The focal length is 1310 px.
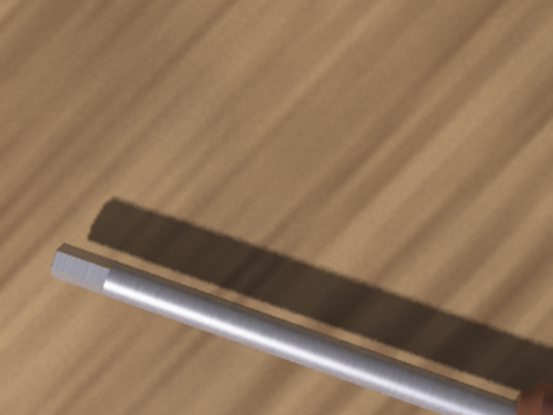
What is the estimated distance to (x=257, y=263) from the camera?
0.231 m

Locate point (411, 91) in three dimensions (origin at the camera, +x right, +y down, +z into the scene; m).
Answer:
(0.024, -0.020, 0.230)

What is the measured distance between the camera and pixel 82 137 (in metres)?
0.235

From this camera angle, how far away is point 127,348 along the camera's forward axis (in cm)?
23.2

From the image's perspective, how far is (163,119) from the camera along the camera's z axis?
233mm

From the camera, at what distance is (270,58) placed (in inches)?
9.14

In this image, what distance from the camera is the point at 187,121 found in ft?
0.765

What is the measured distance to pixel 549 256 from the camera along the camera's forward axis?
226 millimetres

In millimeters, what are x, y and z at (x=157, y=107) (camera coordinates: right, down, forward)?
(-21, -18, 234)

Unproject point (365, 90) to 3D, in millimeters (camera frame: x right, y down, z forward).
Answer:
(16, -21, 231)

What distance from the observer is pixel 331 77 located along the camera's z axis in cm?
23.1

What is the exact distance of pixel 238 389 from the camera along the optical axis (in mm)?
230
